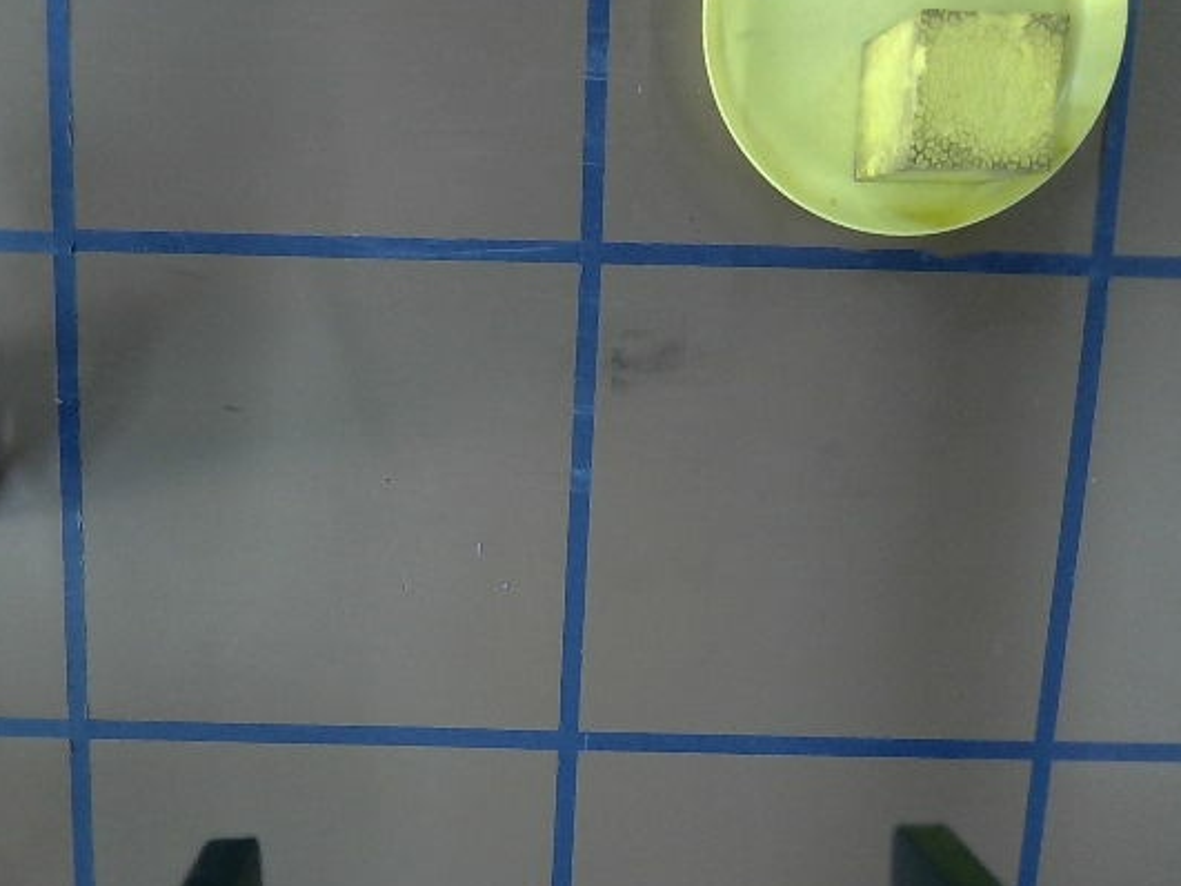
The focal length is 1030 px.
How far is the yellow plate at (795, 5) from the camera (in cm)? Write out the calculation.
Physical size ≈ 17.3 cm
Opposite edges: (712, 86), (1110, 86)
Size in pixels = 1110 − 712 = 398 px
Distance from the camera = focal length × physical size / size in pixels = 1030 × 17.3 / 398 = 44.8 cm
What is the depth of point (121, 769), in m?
0.52
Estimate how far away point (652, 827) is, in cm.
52.4
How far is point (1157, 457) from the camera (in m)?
0.49
